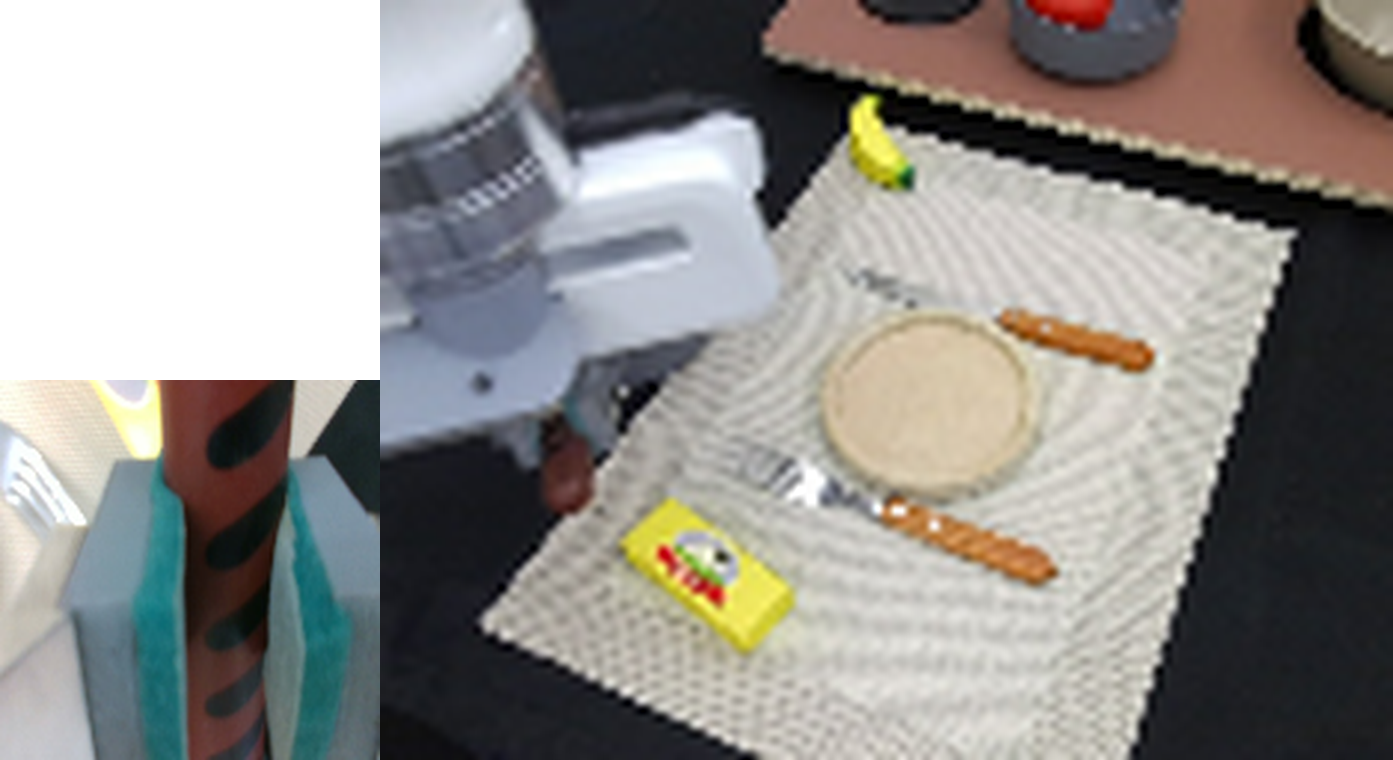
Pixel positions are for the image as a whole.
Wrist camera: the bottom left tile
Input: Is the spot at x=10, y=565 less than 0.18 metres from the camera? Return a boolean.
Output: false
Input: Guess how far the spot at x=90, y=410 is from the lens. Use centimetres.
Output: 19.2 centimetres
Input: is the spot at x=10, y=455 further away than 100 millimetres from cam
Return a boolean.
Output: true
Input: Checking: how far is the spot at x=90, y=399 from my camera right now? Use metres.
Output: 0.191 metres
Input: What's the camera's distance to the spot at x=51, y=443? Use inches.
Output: 7.9 inches
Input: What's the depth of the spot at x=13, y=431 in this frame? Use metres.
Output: 0.200 metres
